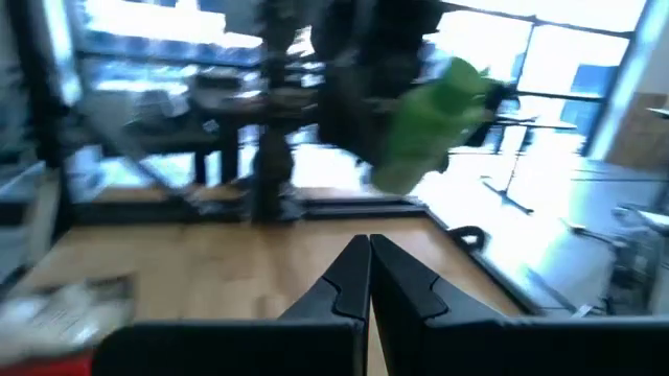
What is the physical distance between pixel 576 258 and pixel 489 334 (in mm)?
2871

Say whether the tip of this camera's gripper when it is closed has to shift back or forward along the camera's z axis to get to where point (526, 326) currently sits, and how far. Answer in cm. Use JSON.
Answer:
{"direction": "back", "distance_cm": 7.4}

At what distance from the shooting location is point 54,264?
50.0 cm

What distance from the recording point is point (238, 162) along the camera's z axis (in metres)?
1.035

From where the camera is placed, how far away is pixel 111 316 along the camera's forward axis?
37.8cm

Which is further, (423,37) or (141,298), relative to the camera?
(141,298)

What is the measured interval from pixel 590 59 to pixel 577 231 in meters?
2.558

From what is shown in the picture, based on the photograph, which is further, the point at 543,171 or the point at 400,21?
the point at 543,171

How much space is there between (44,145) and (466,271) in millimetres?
739

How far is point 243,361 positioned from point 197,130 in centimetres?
105.2

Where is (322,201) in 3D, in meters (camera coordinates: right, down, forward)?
(-0.044, 0.032, 0.775)

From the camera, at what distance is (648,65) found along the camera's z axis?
389.5cm

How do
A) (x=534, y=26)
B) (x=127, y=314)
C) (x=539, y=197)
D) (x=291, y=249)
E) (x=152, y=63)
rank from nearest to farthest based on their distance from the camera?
(x=127, y=314) < (x=291, y=249) < (x=152, y=63) < (x=539, y=197) < (x=534, y=26)

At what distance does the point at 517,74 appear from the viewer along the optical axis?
3948 mm

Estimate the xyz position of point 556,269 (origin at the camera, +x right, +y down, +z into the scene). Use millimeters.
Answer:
(1409, 545, 2195)

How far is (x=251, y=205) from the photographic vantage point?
27.43 inches

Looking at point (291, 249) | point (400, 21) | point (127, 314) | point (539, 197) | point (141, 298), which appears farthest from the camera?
point (539, 197)

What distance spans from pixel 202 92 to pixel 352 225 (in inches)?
27.50

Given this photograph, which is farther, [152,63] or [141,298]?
[152,63]

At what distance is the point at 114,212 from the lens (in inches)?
24.43

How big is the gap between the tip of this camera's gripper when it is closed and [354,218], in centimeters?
63.9

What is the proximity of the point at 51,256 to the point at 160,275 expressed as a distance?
17.5 centimetres

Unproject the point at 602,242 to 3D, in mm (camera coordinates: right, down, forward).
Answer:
(2032, 435, 2602)

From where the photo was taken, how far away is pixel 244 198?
2.409 ft

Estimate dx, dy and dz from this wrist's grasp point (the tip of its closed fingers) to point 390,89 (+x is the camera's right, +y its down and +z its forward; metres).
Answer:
(0.026, -0.092, 0.143)

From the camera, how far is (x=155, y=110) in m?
1.017

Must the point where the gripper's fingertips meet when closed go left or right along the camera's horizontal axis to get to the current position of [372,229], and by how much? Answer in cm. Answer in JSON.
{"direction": "right", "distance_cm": 5.5}
